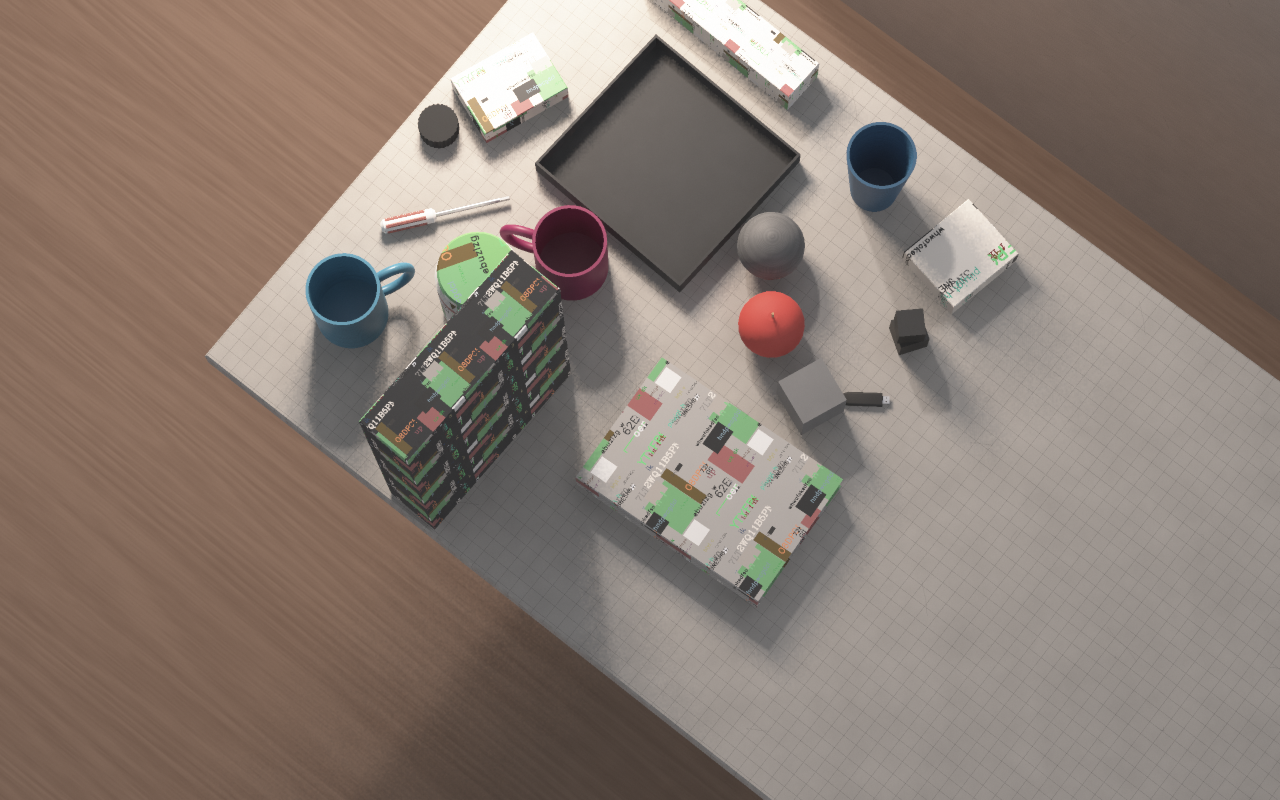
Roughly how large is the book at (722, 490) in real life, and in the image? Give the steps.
Physical span: about 21.3 cm
Edge pixels: (618, 419), (800, 543)
Span in pixels = sqrt((800 - 618)^2 + (543 - 419)^2) = 220 px
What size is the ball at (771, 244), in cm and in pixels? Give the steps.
Physical span: about 6.5 cm
Edge pixels: (771, 212), (771, 279)
Span in pixels = 279 - 212 = 67 px
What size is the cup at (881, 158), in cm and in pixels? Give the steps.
Physical span: about 9.0 cm
Edge pixels: (881, 122), (881, 210)
Span in pixels = 210 - 122 = 88 px
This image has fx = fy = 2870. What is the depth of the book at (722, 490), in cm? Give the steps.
Distance = focal length * physical span / span in pixels = 2870 * 21.3 / 220 = 277.9 cm
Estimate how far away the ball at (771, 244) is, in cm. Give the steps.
Distance = focal length * physical span / span in pixels = 2870 * 6.5 / 67 = 278.4 cm
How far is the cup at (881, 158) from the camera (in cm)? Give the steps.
Distance = focal length * physical span / span in pixels = 2870 * 9.0 / 88 = 293.5 cm
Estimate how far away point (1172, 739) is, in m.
2.733
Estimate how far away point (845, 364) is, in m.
2.823
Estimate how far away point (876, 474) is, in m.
2.796
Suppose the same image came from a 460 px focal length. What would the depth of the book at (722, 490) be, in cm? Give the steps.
Distance = focal length * physical span / span in pixels = 460 * 21.3 / 220 = 44.5 cm
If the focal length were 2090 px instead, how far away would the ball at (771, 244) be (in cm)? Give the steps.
Distance = focal length * physical span / span in pixels = 2090 * 6.5 / 67 = 202.8 cm
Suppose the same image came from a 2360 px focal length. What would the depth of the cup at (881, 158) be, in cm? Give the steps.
Distance = focal length * physical span / span in pixels = 2360 * 9.0 / 88 = 241.4 cm
